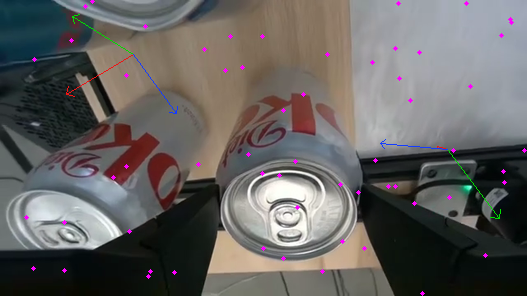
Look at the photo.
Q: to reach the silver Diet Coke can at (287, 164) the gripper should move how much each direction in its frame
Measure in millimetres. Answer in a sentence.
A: Move 3 mm left, 19 mm up and 11 mm back.
